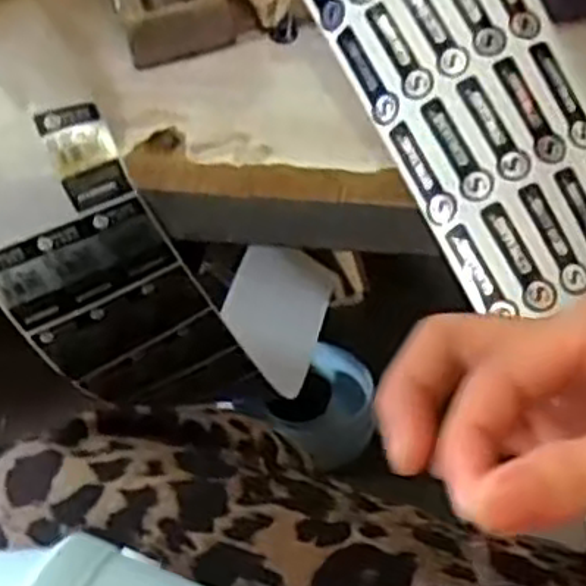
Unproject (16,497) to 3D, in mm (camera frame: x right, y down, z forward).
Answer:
(-122, 90, 397)

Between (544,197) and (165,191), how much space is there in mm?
185

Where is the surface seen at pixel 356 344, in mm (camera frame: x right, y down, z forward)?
(64, 53, 933)

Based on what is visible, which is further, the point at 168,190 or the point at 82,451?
the point at 168,190

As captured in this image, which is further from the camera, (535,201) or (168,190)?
(168,190)

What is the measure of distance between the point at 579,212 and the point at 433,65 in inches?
3.82

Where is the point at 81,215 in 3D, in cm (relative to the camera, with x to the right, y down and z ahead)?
(-10.9, -3.9, 48.2)

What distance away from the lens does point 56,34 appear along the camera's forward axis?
0.52 metres

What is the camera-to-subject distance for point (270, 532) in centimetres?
39.3

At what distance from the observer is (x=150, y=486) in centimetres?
39.7

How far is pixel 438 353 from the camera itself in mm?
286

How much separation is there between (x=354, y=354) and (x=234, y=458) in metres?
0.50

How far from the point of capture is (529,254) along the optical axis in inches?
16.32

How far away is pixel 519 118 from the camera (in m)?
0.43

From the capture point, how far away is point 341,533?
1.318ft

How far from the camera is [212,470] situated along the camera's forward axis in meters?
0.42

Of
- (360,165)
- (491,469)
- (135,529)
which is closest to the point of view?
(491,469)

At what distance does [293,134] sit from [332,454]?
440 mm

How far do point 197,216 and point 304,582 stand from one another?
201 mm

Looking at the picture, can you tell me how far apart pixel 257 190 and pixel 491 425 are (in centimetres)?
24.3

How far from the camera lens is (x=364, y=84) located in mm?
461

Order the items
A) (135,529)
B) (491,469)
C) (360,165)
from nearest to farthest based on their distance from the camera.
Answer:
(491,469) → (135,529) → (360,165)

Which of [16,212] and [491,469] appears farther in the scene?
[16,212]
